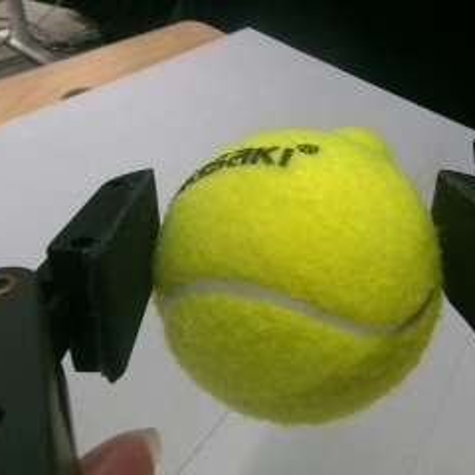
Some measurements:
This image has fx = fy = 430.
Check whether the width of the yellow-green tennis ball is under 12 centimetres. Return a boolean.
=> True
